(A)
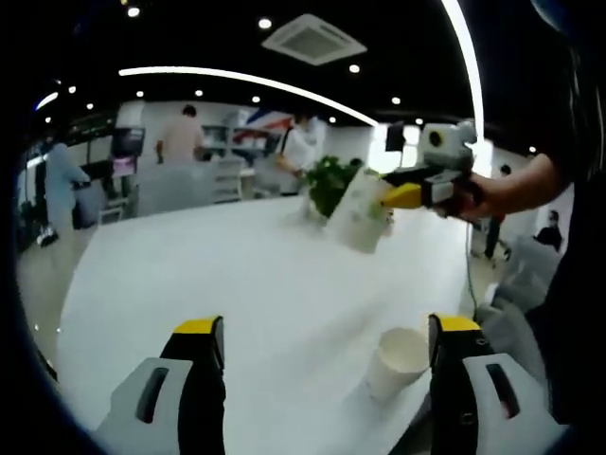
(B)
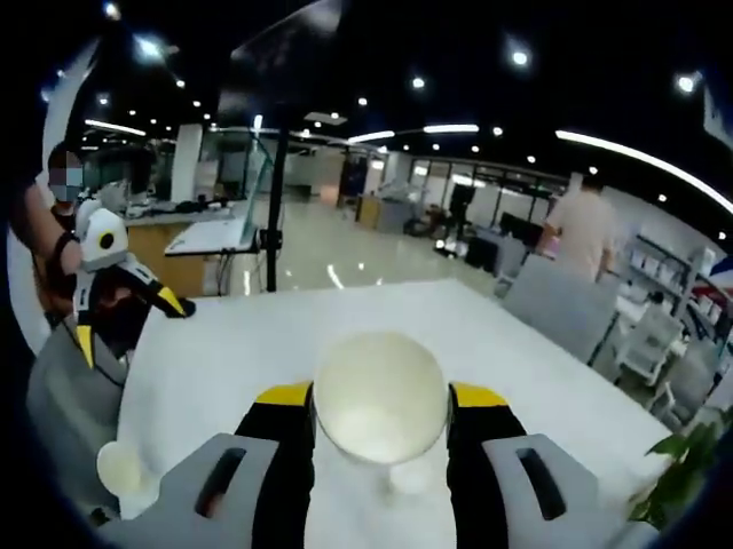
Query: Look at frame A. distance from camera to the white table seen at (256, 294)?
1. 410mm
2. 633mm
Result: 1. 410mm
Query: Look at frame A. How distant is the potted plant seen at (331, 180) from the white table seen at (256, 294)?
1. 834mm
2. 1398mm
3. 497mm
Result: 3. 497mm
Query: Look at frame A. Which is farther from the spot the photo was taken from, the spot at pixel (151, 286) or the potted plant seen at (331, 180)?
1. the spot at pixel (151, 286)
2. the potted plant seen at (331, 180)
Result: 2. the potted plant seen at (331, 180)
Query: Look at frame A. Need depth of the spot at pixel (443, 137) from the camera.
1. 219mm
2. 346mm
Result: 1. 219mm
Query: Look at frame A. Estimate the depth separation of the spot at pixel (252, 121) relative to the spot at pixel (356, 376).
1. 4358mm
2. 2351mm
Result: 1. 4358mm
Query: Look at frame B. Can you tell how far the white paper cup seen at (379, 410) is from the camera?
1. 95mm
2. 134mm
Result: 1. 95mm
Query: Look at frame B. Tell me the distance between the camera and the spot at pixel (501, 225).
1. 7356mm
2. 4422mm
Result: 2. 4422mm
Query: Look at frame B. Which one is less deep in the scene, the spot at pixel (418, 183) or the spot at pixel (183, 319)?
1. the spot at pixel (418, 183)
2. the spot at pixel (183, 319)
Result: 2. the spot at pixel (183, 319)
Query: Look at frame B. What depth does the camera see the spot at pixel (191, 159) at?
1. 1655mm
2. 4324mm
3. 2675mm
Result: 2. 4324mm
